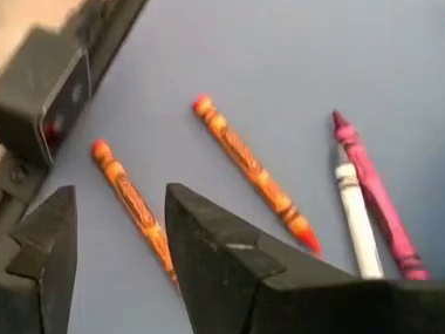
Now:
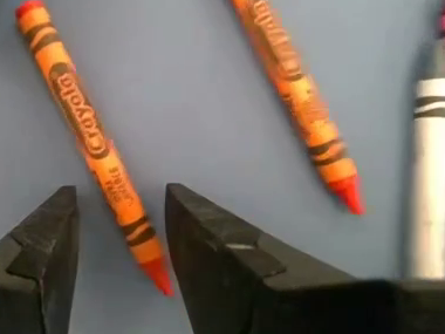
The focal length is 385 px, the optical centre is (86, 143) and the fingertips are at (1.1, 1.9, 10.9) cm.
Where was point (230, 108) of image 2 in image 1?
[224, 194]
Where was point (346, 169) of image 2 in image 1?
[302, 222]
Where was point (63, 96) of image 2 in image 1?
[125, 193]
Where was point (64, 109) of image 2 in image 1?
[126, 201]
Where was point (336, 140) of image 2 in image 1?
[292, 204]
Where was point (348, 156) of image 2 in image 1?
[301, 214]
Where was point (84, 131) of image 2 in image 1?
[139, 211]
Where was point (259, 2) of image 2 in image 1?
[228, 132]
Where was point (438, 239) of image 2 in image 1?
[373, 263]
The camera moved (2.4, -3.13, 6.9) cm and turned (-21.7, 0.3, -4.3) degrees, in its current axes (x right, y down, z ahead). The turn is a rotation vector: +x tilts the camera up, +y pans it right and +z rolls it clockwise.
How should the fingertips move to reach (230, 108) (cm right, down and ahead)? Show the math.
In image 1: (224, 194)
Lens distortion: small
Without the rotation = (224, 194) rotated by (21.7, -0.3, 4.3) degrees = (225, 57)
Parallax in y = 57 - 108 = -51 px
Pixels from centre = 57 - 143 = -86 px
Depth = (focal length * move down - pixels from centre * move ahead) / parallax = (385 * (-3.13) - (-86) * 6.9) / (-51) = (-1205.05 - (-593.4)) / (-51) = -611.65 / (-51) = 12.0 cm
Right of the camera = (x - centre x) * depth / focal length = (230 - 86) * 12.0 / 385 = 4.5 cm
Down from the camera = (y - centre y) * depth / focal length = (108 - 143) * 12.0 / 385 = -1.1 cm
From the fingertips = (right, down, depth) - fingertips = (4.5, -1.1, 12.0) - (1.1, 1.9, 10.9) = (3.4, -3.0, 1.1) cm
Would closing now pinch that exact spot? no
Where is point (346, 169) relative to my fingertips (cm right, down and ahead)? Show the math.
In image 1: (302, 222)
Lens distortion: small
Without the rotation = (302, 222) rotated by (21.7, -0.3, 4.3) degrees = (296, 90)
Parallax in y = 90 - 169 = -79 px
Pixels from centre = 90 - 143 = -53 px
Depth = (focal length * move down - pixels from centre * move ahead) / parallax = (385 * (-3.13) - (-53) * 6.9) / (-79) = (-1205.05 - (-365.7)) / (-79) = -839.35 / (-79) = 10.6 cm
Right of the camera = (x - centre x) * depth / focal length = (346 - 86) * 10.6 / 385 = 7.2 cm
Down from the camera = (y - centre y) * depth / focal length = (169 - 143) * 10.6 / 385 = 0.7 cm
From the fingertips = (right, down, depth) - fingertips = (7.2, 0.7, 10.6) - (1.1, 1.9, 10.9) = (6.1, -1.2, -0.3) cm
Would closing now pinch that exact spot? no
